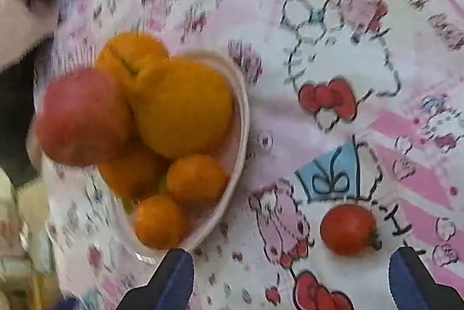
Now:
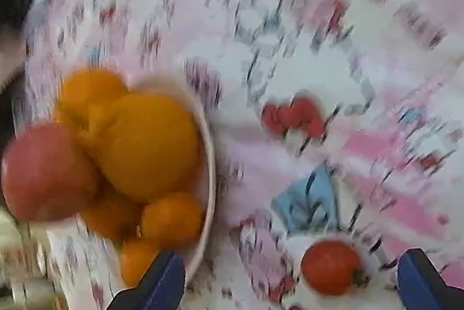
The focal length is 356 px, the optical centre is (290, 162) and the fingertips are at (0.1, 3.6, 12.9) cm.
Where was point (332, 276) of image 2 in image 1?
[350, 235]
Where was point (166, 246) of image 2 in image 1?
[186, 205]
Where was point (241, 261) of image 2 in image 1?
[257, 226]
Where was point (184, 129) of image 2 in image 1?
[223, 97]
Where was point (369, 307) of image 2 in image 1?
[379, 270]
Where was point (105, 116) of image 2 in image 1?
[155, 68]
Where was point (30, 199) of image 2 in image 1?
[62, 135]
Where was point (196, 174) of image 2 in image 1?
[223, 143]
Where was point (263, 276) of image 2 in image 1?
[276, 241]
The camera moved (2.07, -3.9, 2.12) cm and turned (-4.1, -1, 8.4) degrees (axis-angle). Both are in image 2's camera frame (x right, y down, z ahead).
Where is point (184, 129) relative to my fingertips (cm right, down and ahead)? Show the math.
Match in image 1: (223, 97)
Lens distortion: small
Corrected for the turn = (223, 97) rotated by (4.1, 1, -8.4) degrees = (218, 81)
Shift in y = 81 − 129 = -48 px
Pixels from centre = 81 − 162 = -81 px
Depth = (focal length × move down − pixels from centre × move ahead) ÷ shift = (356 × (-3.9) − (-81) × 2.12) ÷ (-48) = (-1388.4 − (-171.72)) ÷ (-48) = -1216.68 ÷ (-48) = 25.3 cm
Right of the camera ≈ -7.8 cm
Down from the camera ≈ -2.4 cm
Offset = (right, down, depth) − fingertips = (-7.8, -2.4, 25.3) − (0.1, 3.6, 12.9) = (-7.9, -6.0, 12.4) cm
Between the fingers? no
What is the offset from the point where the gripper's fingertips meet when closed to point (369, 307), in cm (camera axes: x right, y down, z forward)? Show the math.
Match in image 1: (379, 270)
Lens distortion: too large to triangulate
Depth by eye ≈ 18.4 cm
Right of the camera ≈ 4.4 cm
Down from the camera ≈ 8.1 cm
Offset = (right, down, depth) − fingertips = (4.4, 8.1, 18.4) − (0.1, 3.6, 12.9) = (4.3, 4.5, 5.5) cm
Between the fingers? no
